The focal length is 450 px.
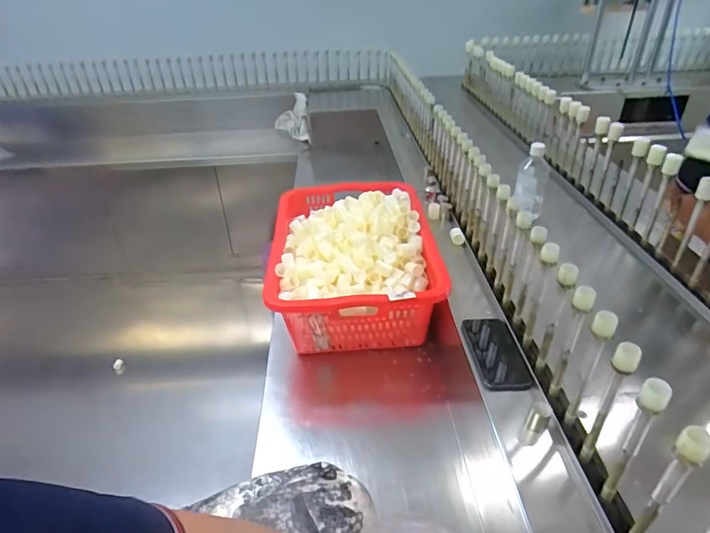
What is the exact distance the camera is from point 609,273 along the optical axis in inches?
44.65

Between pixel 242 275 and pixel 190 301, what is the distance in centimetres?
31.2

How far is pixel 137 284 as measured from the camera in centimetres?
212.7

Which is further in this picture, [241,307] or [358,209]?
[241,307]

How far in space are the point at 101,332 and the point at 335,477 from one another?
2035 mm

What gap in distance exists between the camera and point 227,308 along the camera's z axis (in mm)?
2044

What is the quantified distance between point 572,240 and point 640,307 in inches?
9.90

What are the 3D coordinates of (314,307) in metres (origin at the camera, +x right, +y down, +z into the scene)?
(-0.073, 0.074, 0.823)

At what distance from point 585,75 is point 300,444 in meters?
2.032

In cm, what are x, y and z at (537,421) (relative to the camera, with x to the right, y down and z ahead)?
(24.4, 20.7, 60.8)

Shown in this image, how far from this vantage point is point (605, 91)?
75.38 inches

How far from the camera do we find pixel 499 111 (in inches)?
68.40

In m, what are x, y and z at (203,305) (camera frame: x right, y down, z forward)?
(-0.690, 0.176, 2.064)

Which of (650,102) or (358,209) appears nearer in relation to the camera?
(358,209)

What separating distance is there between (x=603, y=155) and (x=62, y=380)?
8.266 ft

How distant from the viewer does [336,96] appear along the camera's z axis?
213.4 centimetres

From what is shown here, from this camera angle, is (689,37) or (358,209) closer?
(358,209)

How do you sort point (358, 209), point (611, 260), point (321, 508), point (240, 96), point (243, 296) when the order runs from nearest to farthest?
point (321, 508), point (358, 209), point (611, 260), point (240, 96), point (243, 296)

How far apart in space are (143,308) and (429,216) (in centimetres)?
162.3

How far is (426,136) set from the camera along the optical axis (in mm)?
1384

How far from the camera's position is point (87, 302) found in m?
2.151

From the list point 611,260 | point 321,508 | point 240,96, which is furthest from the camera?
point 240,96

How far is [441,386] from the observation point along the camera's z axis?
2.872 feet
